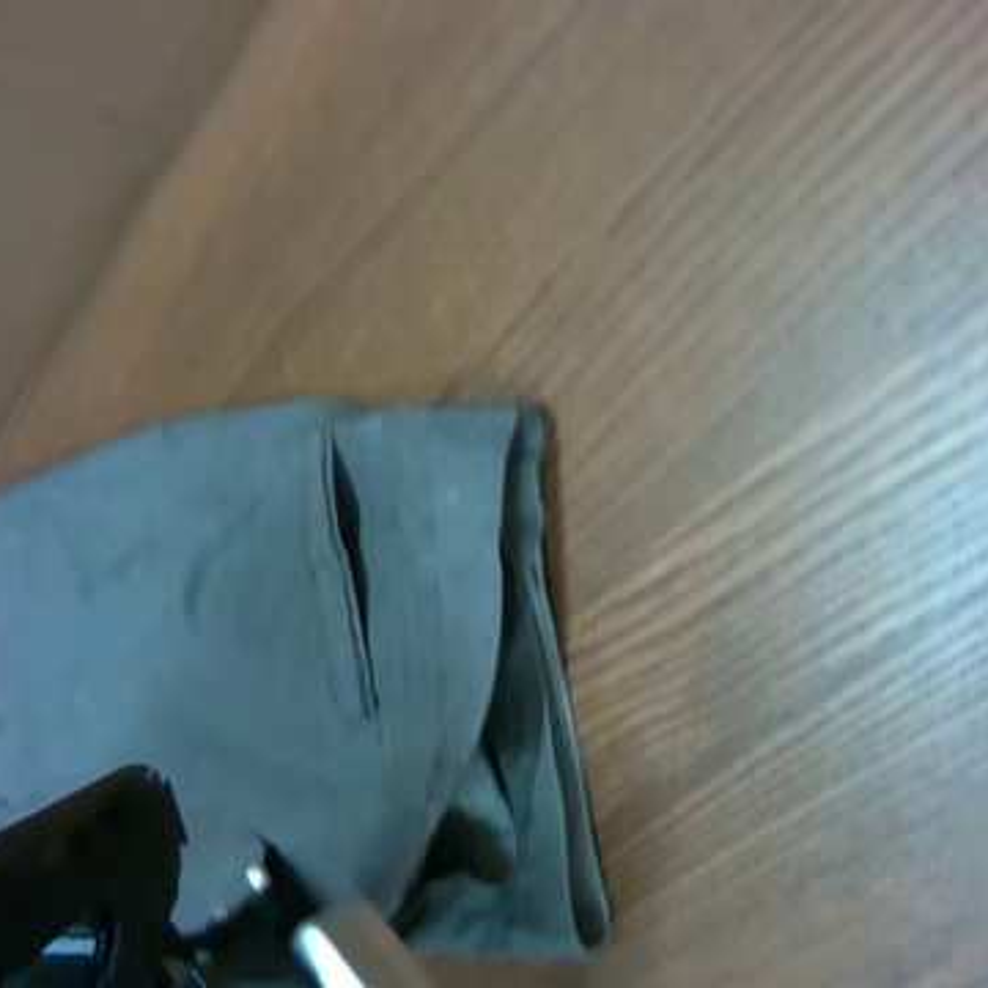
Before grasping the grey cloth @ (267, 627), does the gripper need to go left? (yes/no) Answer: yes
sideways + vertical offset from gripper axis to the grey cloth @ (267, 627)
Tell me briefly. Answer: Move the gripper 0.168 metres left and 0.180 metres down.
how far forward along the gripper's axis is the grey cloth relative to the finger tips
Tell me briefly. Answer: The grey cloth is 0.310 metres ahead.
